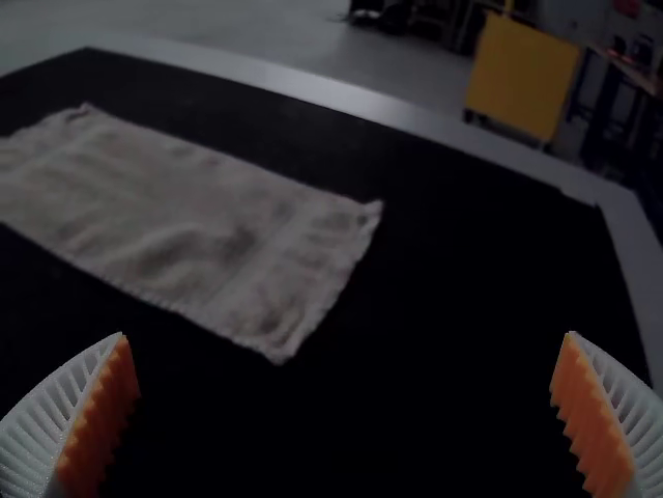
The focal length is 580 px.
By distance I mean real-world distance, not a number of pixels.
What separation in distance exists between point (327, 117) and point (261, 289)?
495 millimetres

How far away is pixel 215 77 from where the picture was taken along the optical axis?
3.117ft

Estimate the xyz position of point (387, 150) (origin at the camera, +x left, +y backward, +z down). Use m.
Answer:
(-0.071, -0.813, -0.160)

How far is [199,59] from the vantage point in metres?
1.071

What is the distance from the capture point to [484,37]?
11.836 feet

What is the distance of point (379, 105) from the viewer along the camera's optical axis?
1046 mm

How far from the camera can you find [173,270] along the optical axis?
1.464 ft

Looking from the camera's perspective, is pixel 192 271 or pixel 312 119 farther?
pixel 312 119

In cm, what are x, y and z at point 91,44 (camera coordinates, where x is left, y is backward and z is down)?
(54.0, -105.0, -47.5)

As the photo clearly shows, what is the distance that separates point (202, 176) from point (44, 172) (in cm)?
18.1

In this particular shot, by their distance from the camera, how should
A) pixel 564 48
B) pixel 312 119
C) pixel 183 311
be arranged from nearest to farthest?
1. pixel 183 311
2. pixel 312 119
3. pixel 564 48

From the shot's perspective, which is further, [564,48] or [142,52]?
[564,48]

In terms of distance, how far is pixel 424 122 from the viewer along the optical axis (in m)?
1.023

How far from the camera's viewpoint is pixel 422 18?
656.8 centimetres

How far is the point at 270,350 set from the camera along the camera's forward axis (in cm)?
39.8

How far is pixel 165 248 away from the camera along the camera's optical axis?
0.468m

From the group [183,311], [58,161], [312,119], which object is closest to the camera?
[183,311]

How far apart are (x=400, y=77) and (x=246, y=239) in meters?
4.461

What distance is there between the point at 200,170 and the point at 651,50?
17.493 ft

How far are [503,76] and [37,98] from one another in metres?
3.532

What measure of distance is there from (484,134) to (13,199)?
2.859ft

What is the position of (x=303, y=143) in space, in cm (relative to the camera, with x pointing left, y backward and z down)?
(4.8, -75.4, -15.8)

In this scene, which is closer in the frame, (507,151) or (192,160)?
(192,160)
